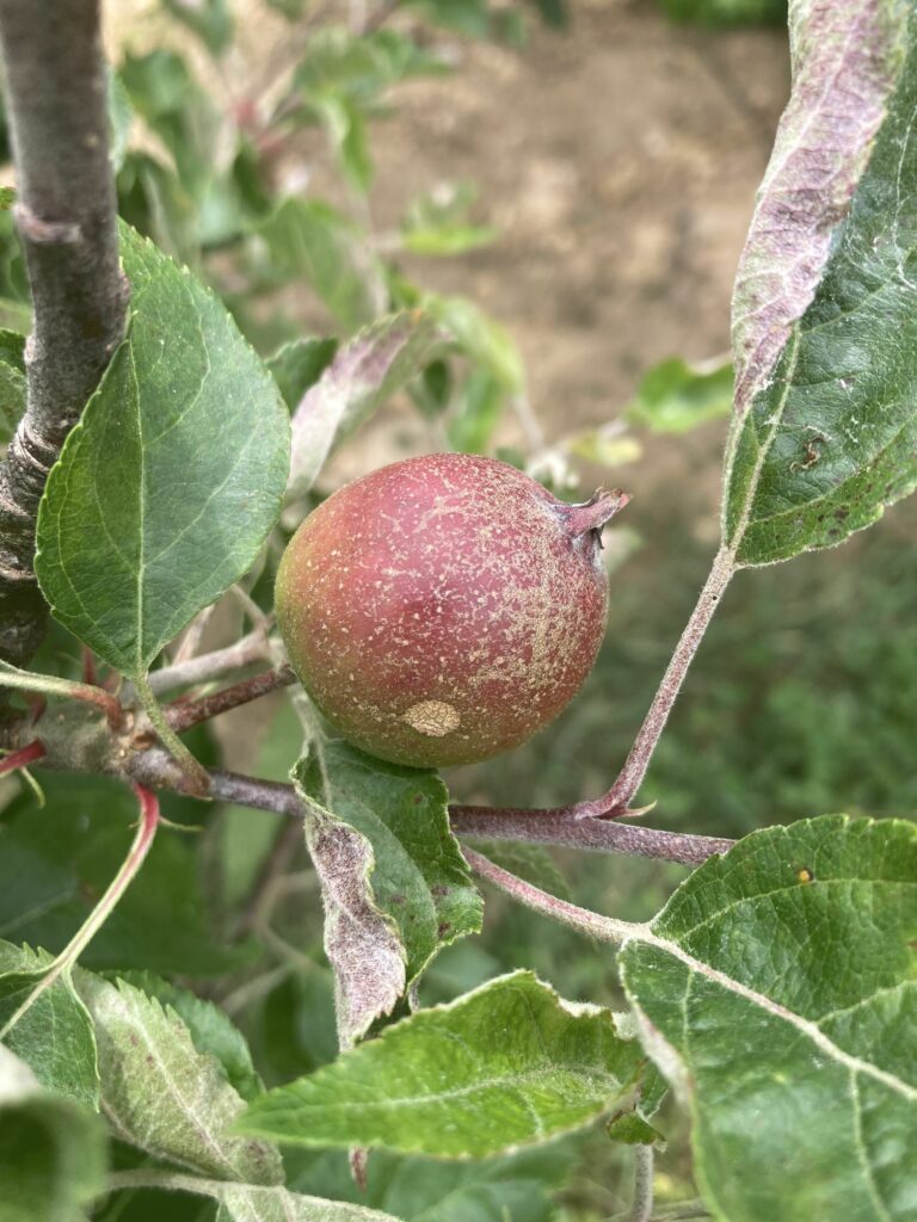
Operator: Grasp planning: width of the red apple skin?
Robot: 4.4 cm
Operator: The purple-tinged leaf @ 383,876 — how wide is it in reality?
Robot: 2.0 cm
